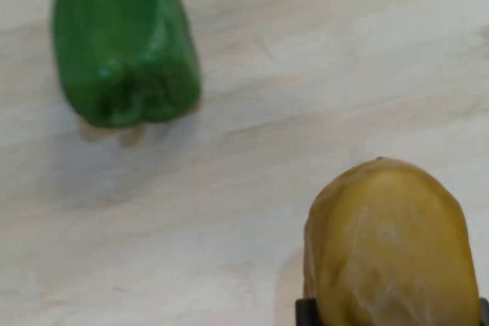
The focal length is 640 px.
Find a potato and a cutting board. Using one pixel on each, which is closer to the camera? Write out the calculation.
Potato: pixel (392, 286), depth ~ 15.9 cm
Cutting board: pixel (252, 203), depth ~ 34.6 cm
Compare the depths: 15.9 < 34.6
Answer: potato
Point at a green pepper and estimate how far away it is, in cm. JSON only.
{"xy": [124, 45], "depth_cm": 29.5}
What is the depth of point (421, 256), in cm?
16.5
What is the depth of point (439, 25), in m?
0.357
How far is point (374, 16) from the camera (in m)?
0.362
